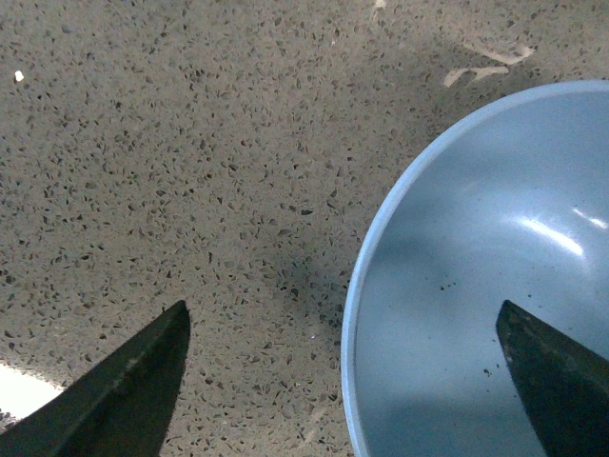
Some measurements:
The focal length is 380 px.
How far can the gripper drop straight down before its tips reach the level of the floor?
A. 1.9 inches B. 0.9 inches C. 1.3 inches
C.

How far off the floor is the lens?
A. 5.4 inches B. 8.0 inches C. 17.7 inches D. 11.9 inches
A.

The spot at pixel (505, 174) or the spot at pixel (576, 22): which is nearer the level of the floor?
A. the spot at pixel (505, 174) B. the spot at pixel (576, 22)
B.

